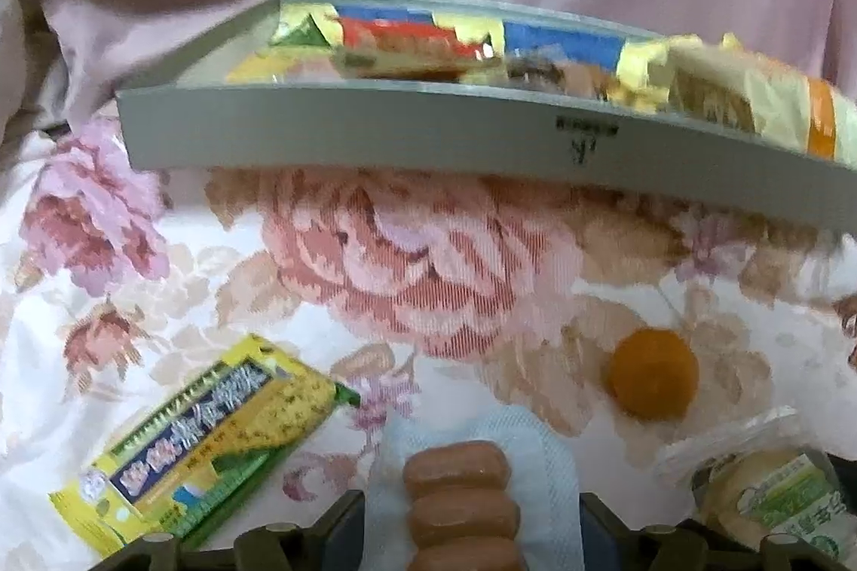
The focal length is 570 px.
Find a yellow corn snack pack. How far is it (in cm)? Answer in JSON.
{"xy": [200, 446], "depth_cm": 17.3}
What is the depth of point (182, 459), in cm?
16.8
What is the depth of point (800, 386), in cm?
24.3
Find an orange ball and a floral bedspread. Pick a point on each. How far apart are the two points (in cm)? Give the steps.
Orange ball: at (651, 371), depth ≈ 21.2 cm
Floral bedspread: at (388, 272), depth ≈ 24.7 cm
Offset in the image plane ≈ 11.5 cm
Depth offset = 24.7 − 21.2 = 3.5 cm
Straight-line distance = √(offset in the image plane² + depth offset²) = √(11.5² + 3.5²) = 12.0 cm
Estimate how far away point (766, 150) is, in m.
0.191
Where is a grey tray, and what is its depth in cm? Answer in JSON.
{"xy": [466, 141], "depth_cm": 19.2}
